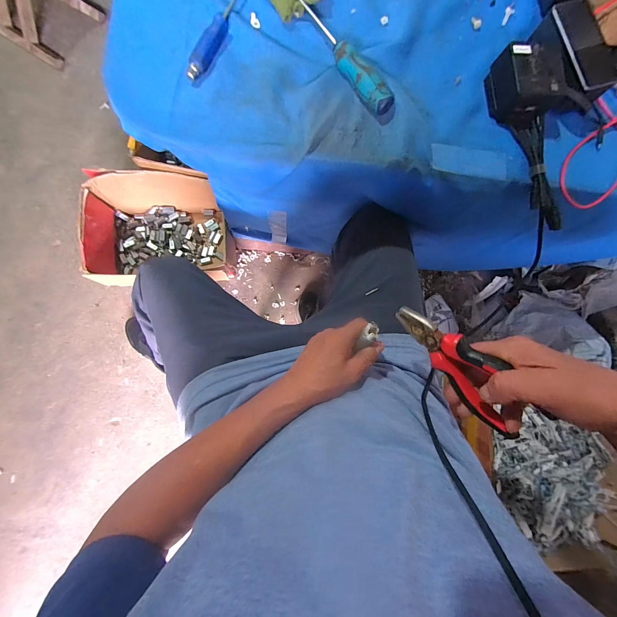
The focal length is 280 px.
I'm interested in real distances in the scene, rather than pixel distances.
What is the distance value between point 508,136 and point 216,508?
1.910ft

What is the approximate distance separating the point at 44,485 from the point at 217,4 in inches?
48.25

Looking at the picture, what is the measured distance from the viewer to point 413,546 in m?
0.188

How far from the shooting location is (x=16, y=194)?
2.977 ft

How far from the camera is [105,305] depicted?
35.78 inches

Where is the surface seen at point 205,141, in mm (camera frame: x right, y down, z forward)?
(-132, -213, 355)

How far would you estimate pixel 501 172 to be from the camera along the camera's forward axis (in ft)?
1.287

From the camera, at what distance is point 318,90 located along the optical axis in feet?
1.215

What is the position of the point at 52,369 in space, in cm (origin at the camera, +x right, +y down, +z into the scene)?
(-80.6, 19.3, 87.6)

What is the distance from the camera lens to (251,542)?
220 millimetres

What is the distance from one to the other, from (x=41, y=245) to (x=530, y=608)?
1.286m

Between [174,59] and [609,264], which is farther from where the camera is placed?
[609,264]

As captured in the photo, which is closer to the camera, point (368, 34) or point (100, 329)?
point (368, 34)

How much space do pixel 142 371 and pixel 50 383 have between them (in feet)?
0.926

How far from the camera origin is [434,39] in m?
0.398

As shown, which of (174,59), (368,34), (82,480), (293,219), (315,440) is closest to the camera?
(315,440)

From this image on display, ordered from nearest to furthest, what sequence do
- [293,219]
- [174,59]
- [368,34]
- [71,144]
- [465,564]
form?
1. [465,564]
2. [174,59]
3. [368,34]
4. [293,219]
5. [71,144]

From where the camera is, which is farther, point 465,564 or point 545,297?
point 545,297

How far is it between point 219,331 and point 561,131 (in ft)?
1.931

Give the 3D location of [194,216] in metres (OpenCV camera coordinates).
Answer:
(-0.394, -0.317, 0.961)

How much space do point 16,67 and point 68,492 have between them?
4.644 ft

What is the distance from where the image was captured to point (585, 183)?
397 mm

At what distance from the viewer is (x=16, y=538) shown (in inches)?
30.53
